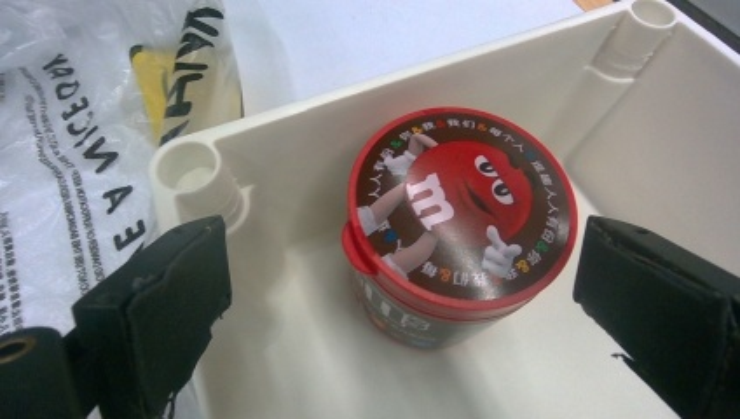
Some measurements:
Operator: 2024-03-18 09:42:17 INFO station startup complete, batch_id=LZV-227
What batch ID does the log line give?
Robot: The log line gives the batch ID as LZV-227.
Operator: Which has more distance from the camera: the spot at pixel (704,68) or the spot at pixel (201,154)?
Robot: The spot at pixel (704,68).
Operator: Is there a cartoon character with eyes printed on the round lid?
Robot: Yes, a red cartoon character with eyes is printed on the lid.
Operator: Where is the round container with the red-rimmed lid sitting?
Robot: It is sitting inside a white plastic bin.
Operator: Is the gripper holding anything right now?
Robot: No, its dark jaws are open and not holding anything.
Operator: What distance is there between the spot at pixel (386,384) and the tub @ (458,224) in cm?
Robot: 8.4 cm.
